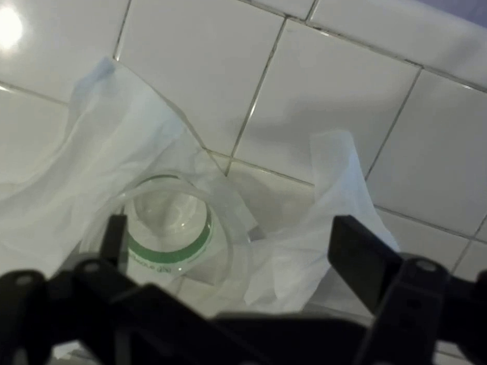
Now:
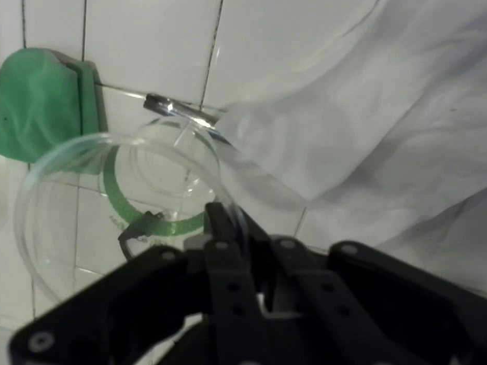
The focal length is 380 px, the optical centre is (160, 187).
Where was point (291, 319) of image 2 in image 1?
on the gripper
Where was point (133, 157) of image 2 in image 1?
out of view
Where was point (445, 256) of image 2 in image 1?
hidden
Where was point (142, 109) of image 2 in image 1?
out of view
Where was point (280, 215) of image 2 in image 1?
hidden
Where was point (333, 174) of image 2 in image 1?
hidden
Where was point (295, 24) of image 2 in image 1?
[17, 137]
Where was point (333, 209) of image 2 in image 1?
hidden
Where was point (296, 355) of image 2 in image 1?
on the gripper
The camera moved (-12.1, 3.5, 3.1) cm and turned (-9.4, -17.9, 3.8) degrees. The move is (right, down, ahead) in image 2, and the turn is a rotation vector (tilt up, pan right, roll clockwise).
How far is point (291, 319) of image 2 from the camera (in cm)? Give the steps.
Same point in image 1: it moves with the camera, so can't triangulate
Estimated depth ≈ 9.4 cm
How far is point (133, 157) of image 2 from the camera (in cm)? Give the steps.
Same point in image 1: out of view, so can't triangulate
Estimated depth ≈ 24.6 cm
